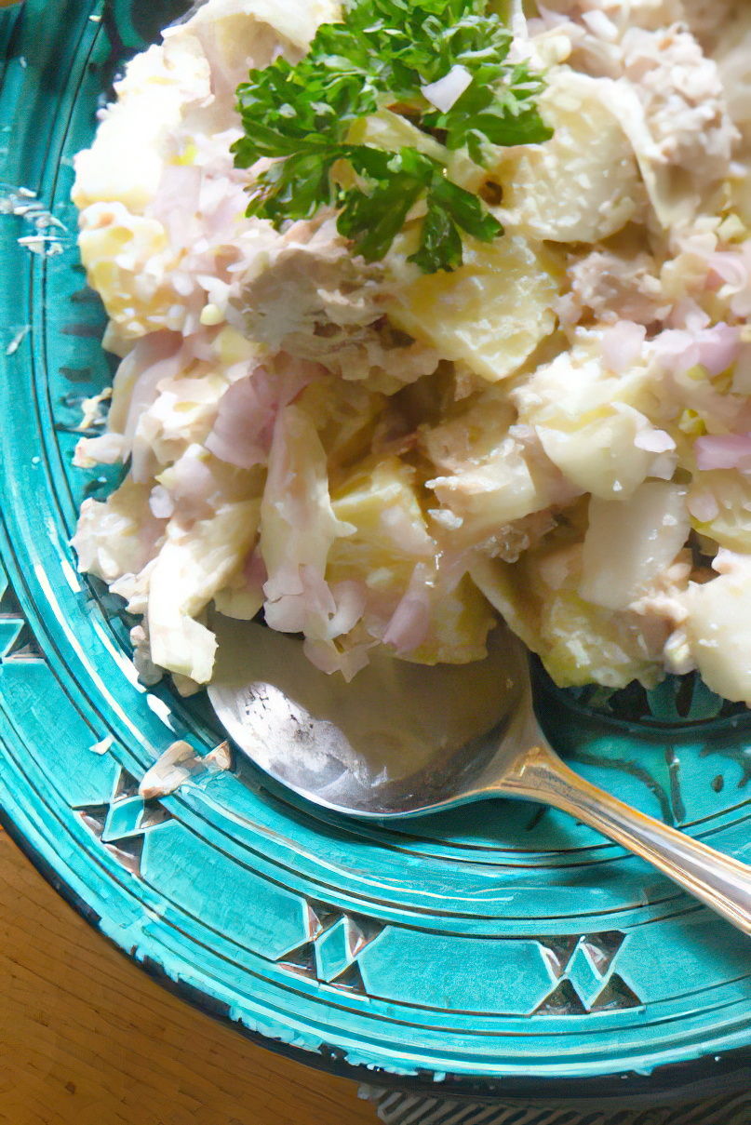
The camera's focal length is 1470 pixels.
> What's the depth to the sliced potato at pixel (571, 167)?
237 mm
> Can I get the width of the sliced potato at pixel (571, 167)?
27 mm
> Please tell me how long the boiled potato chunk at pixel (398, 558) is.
38 mm
